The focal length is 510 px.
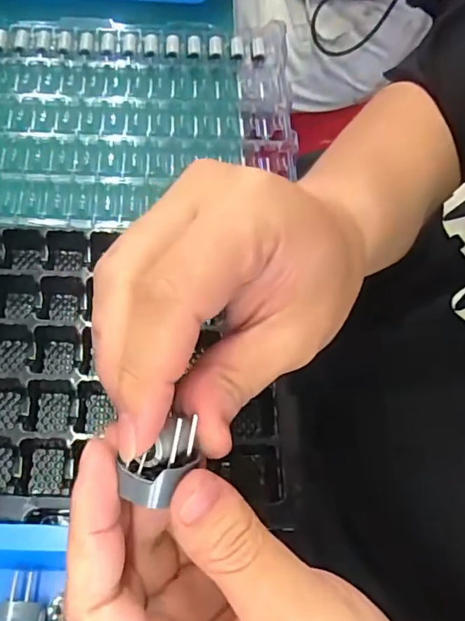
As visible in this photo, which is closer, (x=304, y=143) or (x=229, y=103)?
(x=229, y=103)

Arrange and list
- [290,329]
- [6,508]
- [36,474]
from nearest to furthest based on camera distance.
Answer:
[290,329] < [6,508] < [36,474]

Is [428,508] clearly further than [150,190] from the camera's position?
No

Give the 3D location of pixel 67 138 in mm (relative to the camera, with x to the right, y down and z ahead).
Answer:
(-141, -145, 413)

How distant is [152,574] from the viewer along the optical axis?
18.0cm

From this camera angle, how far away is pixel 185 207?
168 mm

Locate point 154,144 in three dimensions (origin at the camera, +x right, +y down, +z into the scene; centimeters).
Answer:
(-6.9, -14.1, 42.9)

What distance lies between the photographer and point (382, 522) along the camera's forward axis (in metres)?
0.303

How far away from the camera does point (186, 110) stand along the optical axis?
44.7 centimetres

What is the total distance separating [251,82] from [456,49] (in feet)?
0.623

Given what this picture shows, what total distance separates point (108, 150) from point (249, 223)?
0.299m

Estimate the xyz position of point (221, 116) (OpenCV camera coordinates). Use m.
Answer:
(-0.013, -0.170, 0.453)

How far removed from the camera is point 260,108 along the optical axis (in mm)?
460

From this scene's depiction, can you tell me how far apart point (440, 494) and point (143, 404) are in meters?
0.221

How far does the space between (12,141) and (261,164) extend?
8.35 inches

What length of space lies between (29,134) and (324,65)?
50.1 centimetres

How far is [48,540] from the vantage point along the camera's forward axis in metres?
0.275

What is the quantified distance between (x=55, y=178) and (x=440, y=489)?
1.120 ft

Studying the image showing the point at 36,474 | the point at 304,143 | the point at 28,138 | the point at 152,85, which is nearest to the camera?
the point at 36,474

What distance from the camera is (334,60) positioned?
74.9cm

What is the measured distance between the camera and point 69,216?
15.11 inches

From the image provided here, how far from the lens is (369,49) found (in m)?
0.750

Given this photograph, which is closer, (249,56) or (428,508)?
(428,508)
